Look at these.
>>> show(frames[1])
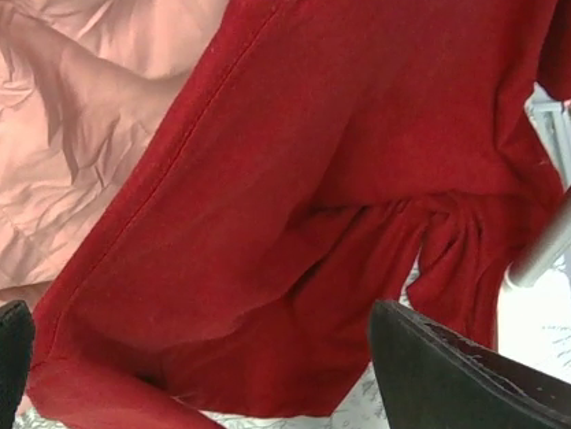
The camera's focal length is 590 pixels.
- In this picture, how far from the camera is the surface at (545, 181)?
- It's 56.9 centimetres away.
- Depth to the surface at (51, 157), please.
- Its depth is about 37.9 centimetres.
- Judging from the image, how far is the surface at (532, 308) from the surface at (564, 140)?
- Estimated: 19.4 centimetres.
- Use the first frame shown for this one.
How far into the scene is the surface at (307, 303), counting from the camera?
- The surface at (307, 303) sits about 55.4 centimetres away.
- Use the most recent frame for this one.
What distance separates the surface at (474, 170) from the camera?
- I'd say 56.7 centimetres.
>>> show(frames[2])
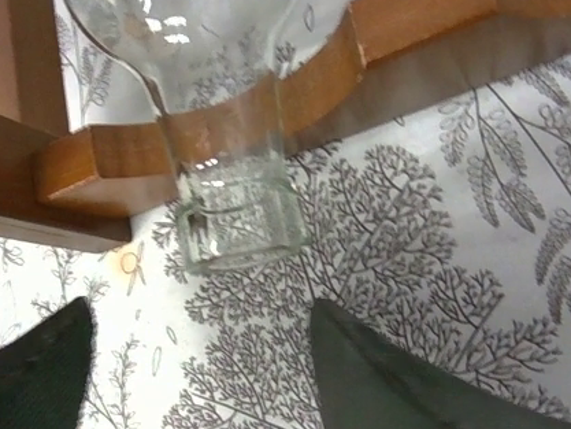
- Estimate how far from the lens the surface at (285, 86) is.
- 15.4 centimetres or so.
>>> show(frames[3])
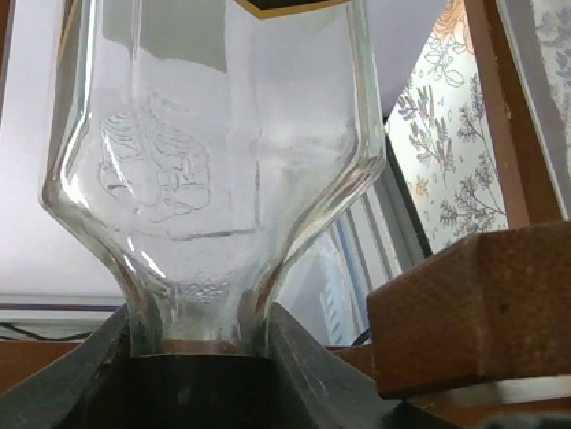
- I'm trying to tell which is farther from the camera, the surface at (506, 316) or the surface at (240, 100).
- The surface at (240, 100) is deeper.
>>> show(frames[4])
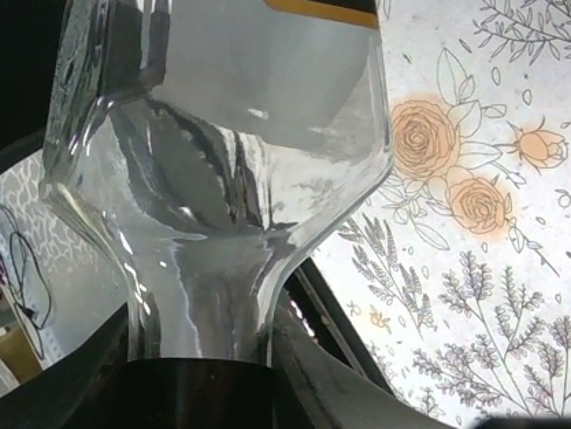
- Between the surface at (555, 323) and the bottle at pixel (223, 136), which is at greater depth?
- The surface at (555, 323), by depth.
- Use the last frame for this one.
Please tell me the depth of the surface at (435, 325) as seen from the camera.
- It's roughly 32.7 centimetres from the lens.
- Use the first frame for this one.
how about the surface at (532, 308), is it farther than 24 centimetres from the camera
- yes
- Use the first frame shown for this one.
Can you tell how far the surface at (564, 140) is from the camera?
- 65.3 centimetres from the camera.
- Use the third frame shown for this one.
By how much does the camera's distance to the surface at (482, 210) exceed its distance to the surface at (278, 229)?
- 21.2 centimetres, approximately.
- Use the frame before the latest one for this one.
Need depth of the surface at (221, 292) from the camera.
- Depth: 10.8 centimetres.
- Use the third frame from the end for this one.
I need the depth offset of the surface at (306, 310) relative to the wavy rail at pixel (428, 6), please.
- 4.3 centimetres more distance.
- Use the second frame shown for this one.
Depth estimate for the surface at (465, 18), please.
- 11.8 centimetres.
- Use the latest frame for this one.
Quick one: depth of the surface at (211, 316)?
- The surface at (211, 316) sits about 11.2 centimetres away.
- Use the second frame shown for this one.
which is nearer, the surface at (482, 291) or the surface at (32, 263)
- Pretty sure it's the surface at (482, 291).
